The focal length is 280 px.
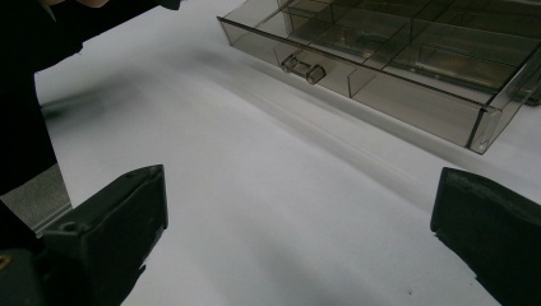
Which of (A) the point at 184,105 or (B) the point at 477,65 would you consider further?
(A) the point at 184,105

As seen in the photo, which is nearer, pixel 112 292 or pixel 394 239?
pixel 112 292

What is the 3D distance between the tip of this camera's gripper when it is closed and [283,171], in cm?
8.1

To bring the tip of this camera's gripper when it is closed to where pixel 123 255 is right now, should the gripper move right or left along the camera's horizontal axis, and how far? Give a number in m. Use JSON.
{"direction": "left", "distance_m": 0.043}

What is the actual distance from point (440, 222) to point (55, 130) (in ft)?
1.268

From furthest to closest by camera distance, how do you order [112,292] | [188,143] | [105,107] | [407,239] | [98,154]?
1. [105,107]
2. [98,154]
3. [188,143]
4. [407,239]
5. [112,292]

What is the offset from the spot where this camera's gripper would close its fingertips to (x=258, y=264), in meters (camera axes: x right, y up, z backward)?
(-0.015, -0.054, -0.043)

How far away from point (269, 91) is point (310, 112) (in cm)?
5.3

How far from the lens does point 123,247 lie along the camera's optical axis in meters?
0.063

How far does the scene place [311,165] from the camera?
0.189m

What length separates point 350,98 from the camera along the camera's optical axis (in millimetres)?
220

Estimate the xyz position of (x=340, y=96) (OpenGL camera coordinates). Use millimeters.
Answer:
(58, 47, -226)

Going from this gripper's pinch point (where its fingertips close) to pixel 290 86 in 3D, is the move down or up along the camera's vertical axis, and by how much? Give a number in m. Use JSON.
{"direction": "up", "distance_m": 0.070}

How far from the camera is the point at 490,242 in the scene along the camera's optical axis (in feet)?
0.227

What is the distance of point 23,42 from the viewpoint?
28.5cm

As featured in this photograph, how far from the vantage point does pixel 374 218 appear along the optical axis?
0.505 feet

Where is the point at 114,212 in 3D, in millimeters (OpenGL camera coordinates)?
(-34, -13, -60)

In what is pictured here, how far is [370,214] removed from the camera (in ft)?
0.512

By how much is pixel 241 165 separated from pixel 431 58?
0.164 meters

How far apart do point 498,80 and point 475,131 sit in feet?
0.282

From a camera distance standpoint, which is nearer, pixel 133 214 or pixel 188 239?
pixel 133 214

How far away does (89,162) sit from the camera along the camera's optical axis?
26.1 centimetres

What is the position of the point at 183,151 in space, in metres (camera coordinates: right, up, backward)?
(-0.073, 0.003, -0.235)

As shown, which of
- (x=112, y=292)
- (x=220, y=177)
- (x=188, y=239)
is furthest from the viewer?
(x=220, y=177)

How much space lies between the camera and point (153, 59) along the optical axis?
37.4cm

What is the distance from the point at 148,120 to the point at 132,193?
234 millimetres
